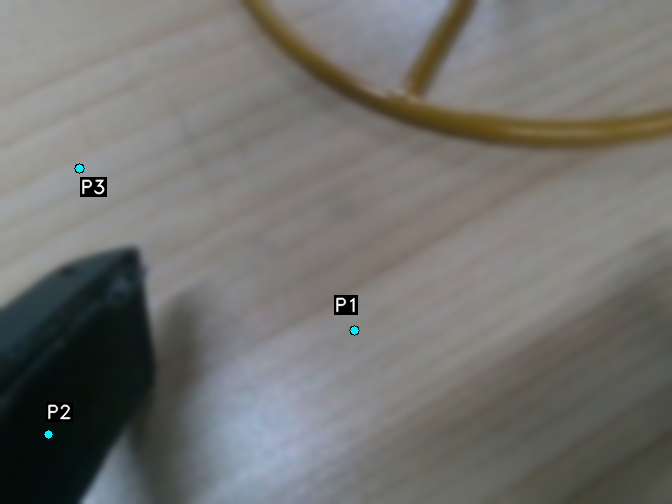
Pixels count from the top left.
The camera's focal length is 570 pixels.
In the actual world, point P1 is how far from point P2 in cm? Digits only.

5.4

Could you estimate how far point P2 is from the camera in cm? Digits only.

6.7

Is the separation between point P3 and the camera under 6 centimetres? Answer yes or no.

No.

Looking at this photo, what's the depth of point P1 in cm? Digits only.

10.6

